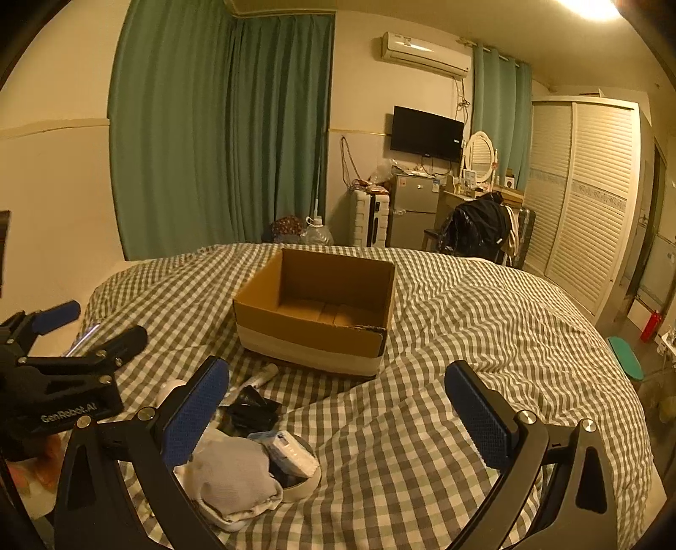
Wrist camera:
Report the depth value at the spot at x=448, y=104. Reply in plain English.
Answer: From the lens, the spot at x=448, y=104 is about 196.2 cm away.
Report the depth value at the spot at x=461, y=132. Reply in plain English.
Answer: From the lens, the spot at x=461, y=132 is about 205.1 cm away.
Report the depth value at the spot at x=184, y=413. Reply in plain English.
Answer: From the lens, the spot at x=184, y=413 is about 6.4 cm away.
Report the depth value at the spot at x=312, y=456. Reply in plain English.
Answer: From the lens, the spot at x=312, y=456 is about 20.5 cm away.
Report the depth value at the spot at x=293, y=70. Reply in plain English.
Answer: From the lens, the spot at x=293, y=70 is about 177.6 cm away.
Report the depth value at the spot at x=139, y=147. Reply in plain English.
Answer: From the lens, the spot at x=139, y=147 is about 80.1 cm away.
